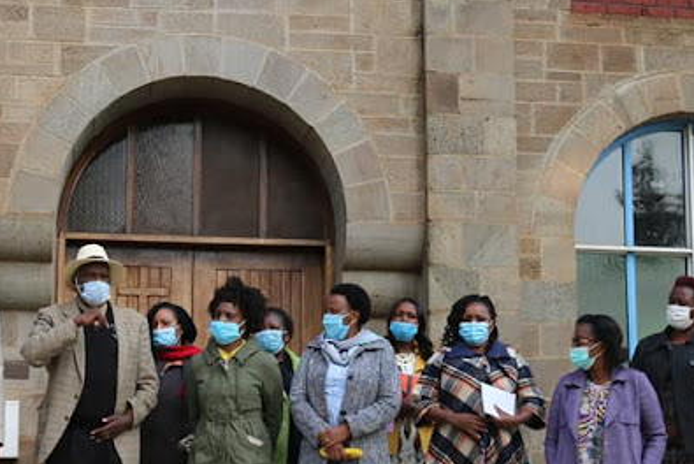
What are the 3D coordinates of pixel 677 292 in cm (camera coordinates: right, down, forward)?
(194, 36, 902)

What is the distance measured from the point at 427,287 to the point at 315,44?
6.26ft

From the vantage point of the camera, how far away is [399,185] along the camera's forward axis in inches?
417

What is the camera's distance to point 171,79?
10.5 meters

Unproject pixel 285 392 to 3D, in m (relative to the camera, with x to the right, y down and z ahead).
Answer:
(-0.36, 0.94, 8.88)

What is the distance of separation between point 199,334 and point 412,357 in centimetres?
235

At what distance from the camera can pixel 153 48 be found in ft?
34.6

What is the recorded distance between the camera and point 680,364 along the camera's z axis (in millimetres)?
8988

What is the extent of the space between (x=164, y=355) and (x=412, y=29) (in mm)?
3214

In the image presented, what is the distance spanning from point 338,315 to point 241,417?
2.60 feet

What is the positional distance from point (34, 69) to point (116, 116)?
0.73 metres

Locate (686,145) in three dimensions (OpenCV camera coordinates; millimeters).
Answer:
(2610, -671, 11803)

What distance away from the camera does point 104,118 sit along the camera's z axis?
34.9 ft

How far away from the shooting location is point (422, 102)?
10.7 metres

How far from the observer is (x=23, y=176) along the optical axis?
1021 cm

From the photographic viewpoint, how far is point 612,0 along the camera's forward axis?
11690 mm

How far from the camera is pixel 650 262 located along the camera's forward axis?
11590mm

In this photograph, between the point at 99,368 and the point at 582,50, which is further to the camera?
the point at 582,50

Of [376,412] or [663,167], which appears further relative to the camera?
[663,167]

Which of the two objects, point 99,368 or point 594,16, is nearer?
point 99,368

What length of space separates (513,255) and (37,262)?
323 centimetres
